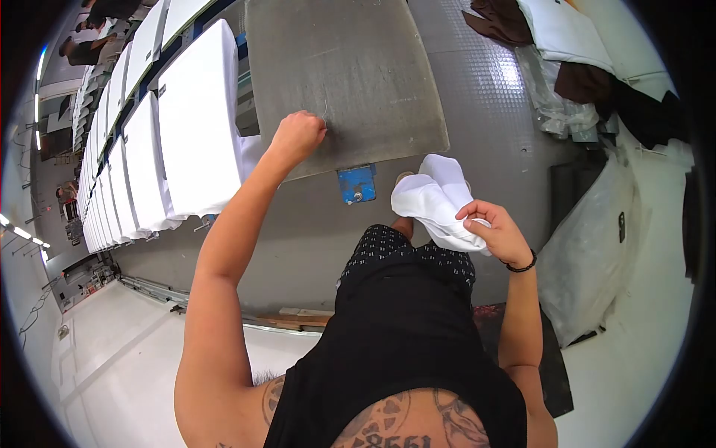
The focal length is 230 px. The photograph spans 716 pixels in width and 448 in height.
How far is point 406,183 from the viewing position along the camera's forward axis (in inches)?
25.74

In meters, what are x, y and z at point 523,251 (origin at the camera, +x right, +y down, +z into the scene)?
(0.266, 0.041, 0.280)

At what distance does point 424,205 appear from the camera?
21.56 inches

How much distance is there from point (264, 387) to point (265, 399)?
0.018 m

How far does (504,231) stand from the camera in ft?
0.957

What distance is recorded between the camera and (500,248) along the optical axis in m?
0.291

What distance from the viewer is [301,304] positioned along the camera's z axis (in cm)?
168.7

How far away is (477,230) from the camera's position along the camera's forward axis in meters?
0.314

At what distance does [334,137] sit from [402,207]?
304mm

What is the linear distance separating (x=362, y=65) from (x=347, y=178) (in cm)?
24.4

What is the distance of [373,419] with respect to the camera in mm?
134

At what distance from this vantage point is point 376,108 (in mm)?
405

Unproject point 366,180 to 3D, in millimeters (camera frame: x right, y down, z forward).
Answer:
(31, -90, 468)

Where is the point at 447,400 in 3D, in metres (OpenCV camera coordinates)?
(0.086, 0.158, 0.147)

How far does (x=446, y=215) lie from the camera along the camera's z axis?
0.449 meters
